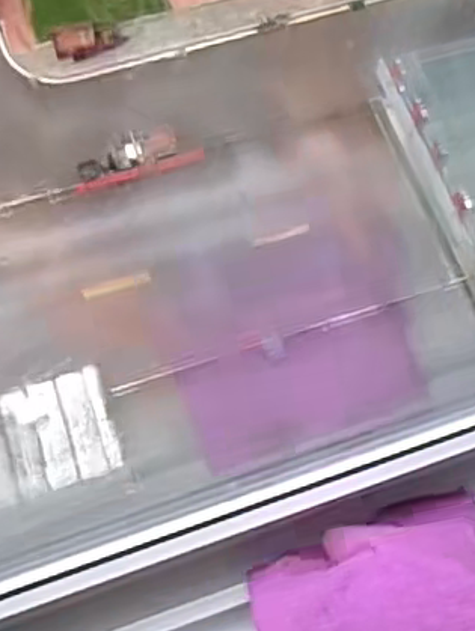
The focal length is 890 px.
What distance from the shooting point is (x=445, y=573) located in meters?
0.48

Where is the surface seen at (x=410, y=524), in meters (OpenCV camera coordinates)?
(0.110, 0.132, 0.560)

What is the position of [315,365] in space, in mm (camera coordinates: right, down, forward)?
(86, 54, 967)

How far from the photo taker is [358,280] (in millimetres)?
931

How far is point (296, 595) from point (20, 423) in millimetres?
438

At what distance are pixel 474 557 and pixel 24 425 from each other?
474 mm

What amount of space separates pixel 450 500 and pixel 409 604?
14.1 cm

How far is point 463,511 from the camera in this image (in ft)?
1.86

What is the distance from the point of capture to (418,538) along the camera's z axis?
0.54m

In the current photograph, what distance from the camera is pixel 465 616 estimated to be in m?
0.46

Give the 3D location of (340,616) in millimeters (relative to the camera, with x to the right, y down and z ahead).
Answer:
(53, 155, 460)

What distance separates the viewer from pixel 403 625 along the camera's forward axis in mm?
452

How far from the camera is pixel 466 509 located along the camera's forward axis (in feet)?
1.86

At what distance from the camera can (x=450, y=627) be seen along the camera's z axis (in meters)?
0.45

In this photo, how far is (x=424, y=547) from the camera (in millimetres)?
527
